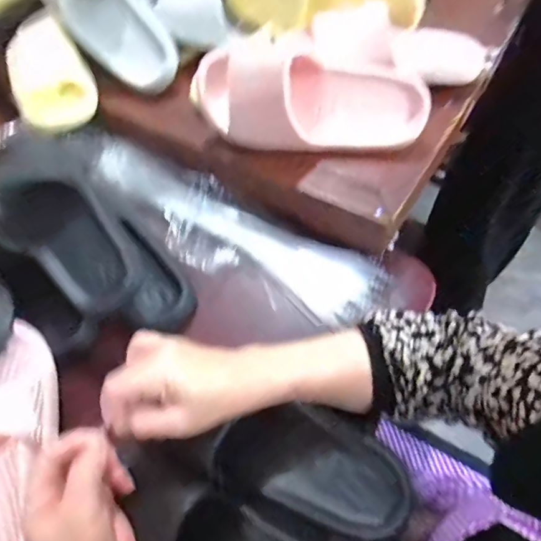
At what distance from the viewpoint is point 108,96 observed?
1.878ft

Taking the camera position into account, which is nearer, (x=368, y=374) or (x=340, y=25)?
(x=368, y=374)

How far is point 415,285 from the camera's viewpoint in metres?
0.468

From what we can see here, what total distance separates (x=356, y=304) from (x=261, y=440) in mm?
175

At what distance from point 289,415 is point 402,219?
23.2cm

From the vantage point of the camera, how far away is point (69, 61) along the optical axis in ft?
1.801

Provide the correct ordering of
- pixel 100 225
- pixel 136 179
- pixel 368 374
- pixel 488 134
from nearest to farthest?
pixel 368 374, pixel 100 225, pixel 136 179, pixel 488 134

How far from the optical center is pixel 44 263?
16.61 inches

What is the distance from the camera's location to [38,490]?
284mm

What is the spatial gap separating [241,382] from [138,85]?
1.464ft

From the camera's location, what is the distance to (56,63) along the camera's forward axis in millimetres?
541

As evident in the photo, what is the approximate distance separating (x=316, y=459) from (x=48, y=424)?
25.7 cm

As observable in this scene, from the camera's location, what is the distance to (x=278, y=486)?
1.143 feet

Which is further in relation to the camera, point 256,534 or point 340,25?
point 340,25

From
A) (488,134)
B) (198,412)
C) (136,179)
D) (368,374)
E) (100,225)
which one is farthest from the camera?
(488,134)

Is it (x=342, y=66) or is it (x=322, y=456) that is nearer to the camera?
(x=322, y=456)

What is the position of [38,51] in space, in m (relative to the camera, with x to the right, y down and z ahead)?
(-0.303, -0.286, 0.535)

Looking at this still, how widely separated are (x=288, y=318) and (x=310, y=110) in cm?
23.8

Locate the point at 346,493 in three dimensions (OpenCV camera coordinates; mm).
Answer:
(66, 192, 353)

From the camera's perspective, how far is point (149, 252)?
50.1cm

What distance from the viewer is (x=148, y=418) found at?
11.96 inches

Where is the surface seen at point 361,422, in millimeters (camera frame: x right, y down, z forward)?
(84, 141, 379)

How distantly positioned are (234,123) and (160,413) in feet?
1.047
